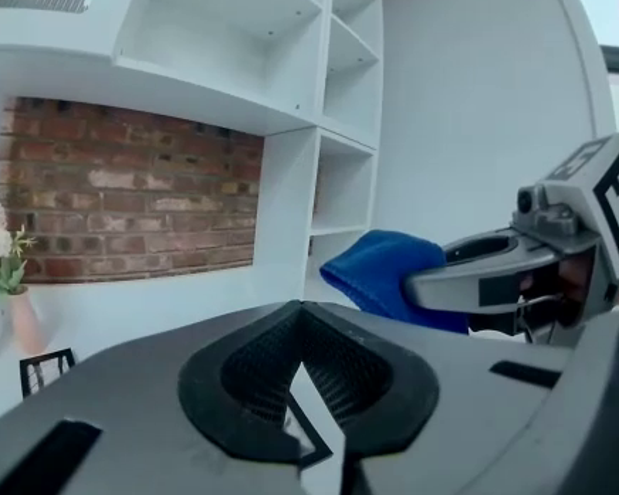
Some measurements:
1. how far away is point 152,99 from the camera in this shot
Roughly 28.4 centimetres.
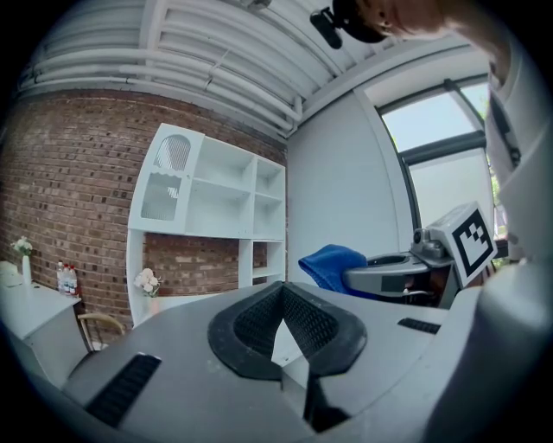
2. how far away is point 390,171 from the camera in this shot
Roughly 68.1 centimetres.
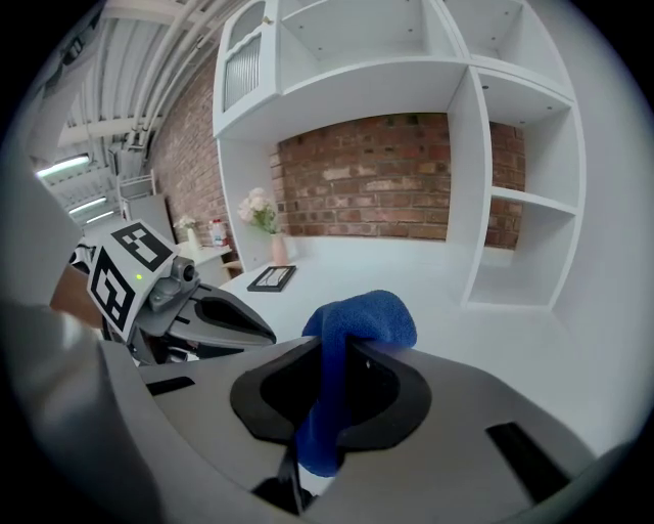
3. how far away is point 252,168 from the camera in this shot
Roughly 50.4 centimetres.
